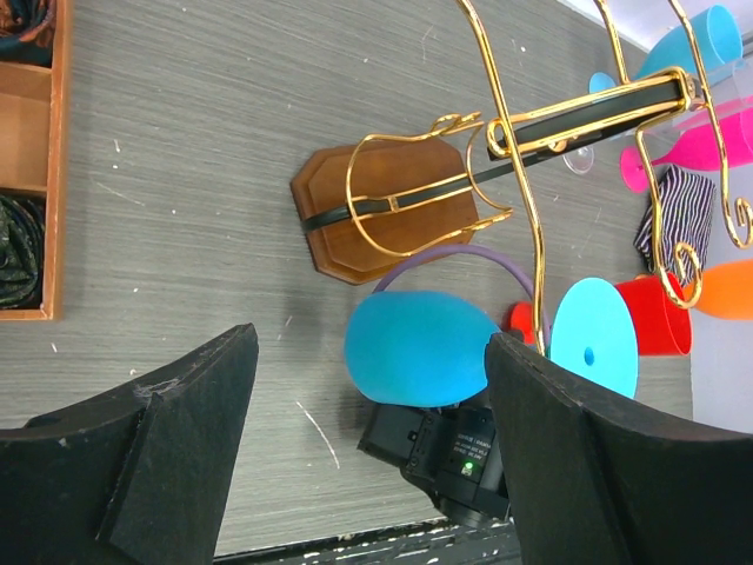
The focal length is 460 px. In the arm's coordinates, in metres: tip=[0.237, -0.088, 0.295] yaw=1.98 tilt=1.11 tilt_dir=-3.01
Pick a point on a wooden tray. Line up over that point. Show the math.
Wooden tray: pixel (32, 91)
Where the gripper would land: (214, 346)
Error right in the image ≈ -0.145 m
Error up in the image ≈ 0.183 m
Image right, in the arm's axes = (cos(yaw), sin(yaw)) = (cos(1.98), sin(1.98)) = (-0.398, 0.917)
Image up, in the arm's axes = (-sin(yaw), cos(yaw)) = (-0.917, -0.398)
Move = error right * image right + error up * image up = -0.145 * (-0.398, 0.917) + 0.183 * (-0.917, -0.398) = (-0.110, -0.206) m
Target = tip + move = (0.237, -0.088) + (-0.110, -0.206) = (0.127, -0.294) m
Distance to move = sqrt((-0.110)^2 + (-0.206)^2) = 0.234 m
Lined up before the move (within 0.02 m)? 0.234 >= 0.02, so no
